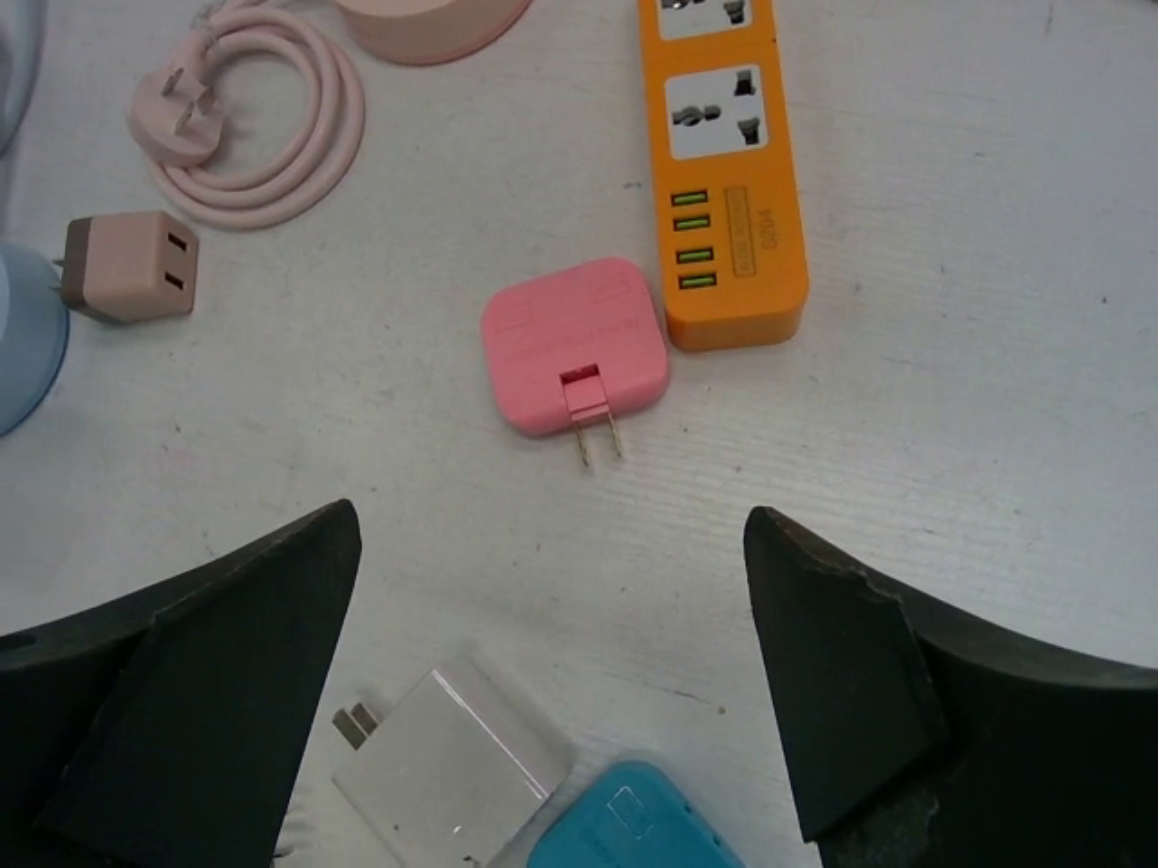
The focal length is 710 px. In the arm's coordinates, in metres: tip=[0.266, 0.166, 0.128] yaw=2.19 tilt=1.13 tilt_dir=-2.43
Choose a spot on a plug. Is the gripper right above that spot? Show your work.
Plug: at (131, 263)
Where the gripper would land: (623, 562)
Offset right in the picture ≈ -0.201 m
Offset up in the picture ≈ 0.121 m
Picture right, in the arm's axes = (cos(yaw), sin(yaw)) = (cos(2.19), sin(2.19)) = (-0.580, 0.814)
Picture up, in the arm's axes = (-sin(yaw), cos(yaw)) = (-0.814, -0.580)
Move = offset right * picture right + offset up * picture up = -0.201 * (-0.580, 0.814) + 0.121 * (-0.814, -0.580) = (0.018, -0.234) m
Target = tip + move = (0.266, 0.166) + (0.018, -0.234) = (0.284, -0.068) m
Length of the move = sqrt(0.018^2 + (-0.234)^2) = 0.235 m
Lined up (within 0.02 m)? 0.235 >= 0.02, so no
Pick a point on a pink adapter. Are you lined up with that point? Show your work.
Pink adapter: at (572, 339)
Where the gripper would land: (623, 562)
Offset right in the picture ≈ -0.016 m
Offset up in the picture ≈ 0.080 m
Picture right, in the arm's axes = (cos(yaw), sin(yaw)) = (cos(2.19), sin(2.19)) = (-0.580, 0.814)
Picture up, in the arm's axes = (-sin(yaw), cos(yaw)) = (-0.814, -0.580)
Move = offset right * picture right + offset up * picture up = -0.016 * (-0.580, 0.814) + 0.080 * (-0.814, -0.580) = (-0.056, -0.059) m
Target = tip + move = (0.266, 0.166) + (-0.056, -0.059) = (0.210, 0.107) m
Length of the move = sqrt((-0.056)^2 + (-0.059)^2) = 0.081 m
Lined up (within 0.02 m)? 0.081 >= 0.02, so no
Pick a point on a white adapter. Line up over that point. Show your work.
White adapter: at (453, 773)
Where the gripper would land: (623, 562)
Offset right in the picture ≈ -0.051 m
Offset up in the picture ≈ -0.068 m
Picture right, in the arm's axes = (cos(yaw), sin(yaw)) = (cos(2.19), sin(2.19)) = (-0.580, 0.814)
Picture up, in the arm's axes = (-sin(yaw), cos(yaw)) = (-0.814, -0.580)
Move = offset right * picture right + offset up * picture up = -0.051 * (-0.580, 0.814) + (-0.068) * (-0.814, -0.580) = (0.085, -0.002) m
Target = tip + move = (0.266, 0.166) + (0.085, -0.002) = (0.351, 0.164) m
Length of the move = sqrt(0.085^2 + (-0.002)^2) = 0.085 m
Already lined up (within 0.02 m)? 0.085 >= 0.02, so no
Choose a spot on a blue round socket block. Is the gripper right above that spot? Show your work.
Blue round socket block: at (33, 315)
Where the gripper would land: (623, 562)
Offset right in the picture ≈ -0.255 m
Offset up in the picture ≈ 0.106 m
Picture right, in the arm's axes = (cos(yaw), sin(yaw)) = (cos(2.19), sin(2.19)) = (-0.580, 0.814)
Picture up, in the arm's axes = (-sin(yaw), cos(yaw)) = (-0.814, -0.580)
Move = offset right * picture right + offset up * picture up = -0.255 * (-0.580, 0.814) + 0.106 * (-0.814, -0.580) = (0.062, -0.269) m
Target = tip + move = (0.266, 0.166) + (0.062, -0.269) = (0.328, -0.103) m
Length of the move = sqrt(0.062^2 + (-0.269)^2) = 0.276 m
Lined up (within 0.02 m)? 0.276 >= 0.02, so no
